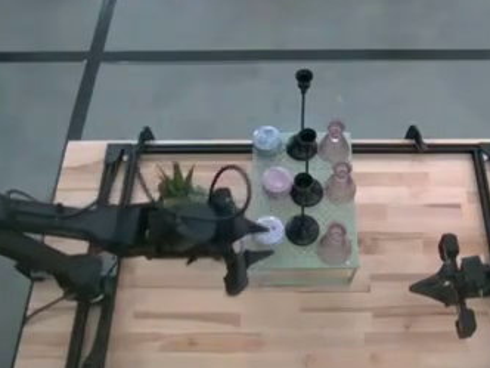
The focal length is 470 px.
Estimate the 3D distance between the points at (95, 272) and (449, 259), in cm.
68.8
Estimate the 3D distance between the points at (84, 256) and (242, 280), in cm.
36.2
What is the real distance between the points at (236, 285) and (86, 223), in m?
0.242
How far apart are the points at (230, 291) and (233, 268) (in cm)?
3.9
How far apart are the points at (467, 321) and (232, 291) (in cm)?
40.7
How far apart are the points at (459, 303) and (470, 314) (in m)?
0.039
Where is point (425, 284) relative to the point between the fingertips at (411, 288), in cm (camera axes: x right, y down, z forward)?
2.6, -0.9, -0.6
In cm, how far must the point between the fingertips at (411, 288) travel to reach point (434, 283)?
4.5
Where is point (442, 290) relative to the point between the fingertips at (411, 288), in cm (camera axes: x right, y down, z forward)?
5.1, -0.1, -2.4
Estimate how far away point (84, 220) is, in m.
0.690
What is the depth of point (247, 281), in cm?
74.4
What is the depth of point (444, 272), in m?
0.861
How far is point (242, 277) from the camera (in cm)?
74.4
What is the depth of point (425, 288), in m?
0.866
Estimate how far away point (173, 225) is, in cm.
65.9
